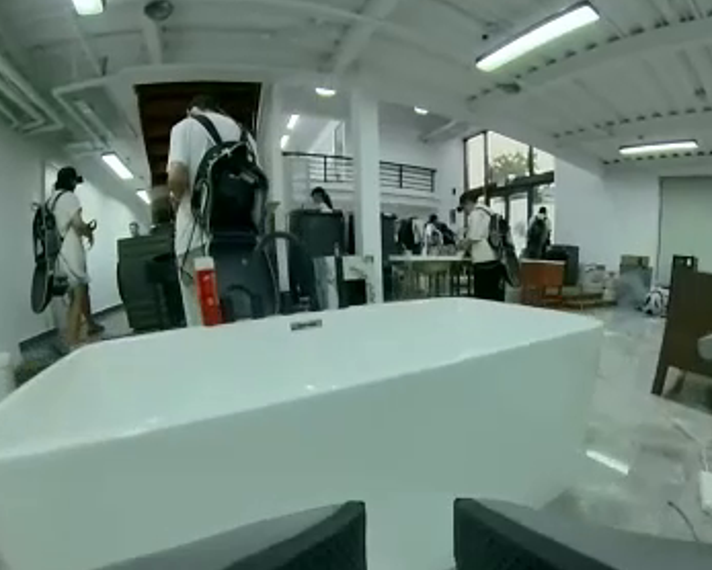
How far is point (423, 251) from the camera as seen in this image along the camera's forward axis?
12.170ft

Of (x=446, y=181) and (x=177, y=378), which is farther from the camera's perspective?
(x=446, y=181)

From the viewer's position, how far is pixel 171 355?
0.839 m

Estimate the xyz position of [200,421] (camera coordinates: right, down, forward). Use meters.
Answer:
(-0.190, 0.153, 0.330)

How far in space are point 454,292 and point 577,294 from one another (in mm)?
2771

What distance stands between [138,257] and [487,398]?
3022mm

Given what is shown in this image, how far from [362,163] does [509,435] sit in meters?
3.063

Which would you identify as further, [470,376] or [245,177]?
[245,177]

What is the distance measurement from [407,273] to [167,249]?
95.39 inches

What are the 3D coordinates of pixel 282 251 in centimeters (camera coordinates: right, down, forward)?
(-71.6, -33.7, 307.3)

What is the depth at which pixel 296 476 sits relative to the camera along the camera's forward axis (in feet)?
1.243

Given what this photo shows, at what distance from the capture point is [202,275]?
35.83 inches

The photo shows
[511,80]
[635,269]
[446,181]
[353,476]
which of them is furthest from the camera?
[446,181]

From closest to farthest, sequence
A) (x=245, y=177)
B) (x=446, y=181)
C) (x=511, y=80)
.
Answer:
(x=245, y=177) < (x=511, y=80) < (x=446, y=181)

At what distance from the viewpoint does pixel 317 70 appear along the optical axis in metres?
2.912

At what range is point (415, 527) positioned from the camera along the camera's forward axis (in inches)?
18.38

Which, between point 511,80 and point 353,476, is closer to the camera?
point 353,476

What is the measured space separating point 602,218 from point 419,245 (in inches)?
168.19

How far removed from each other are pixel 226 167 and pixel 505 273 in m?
2.778

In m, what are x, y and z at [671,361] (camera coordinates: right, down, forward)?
(1.747, 0.338, 1.164)

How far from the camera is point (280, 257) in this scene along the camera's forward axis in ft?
10.051

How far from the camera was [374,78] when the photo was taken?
3196 millimetres

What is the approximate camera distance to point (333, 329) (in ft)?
3.458
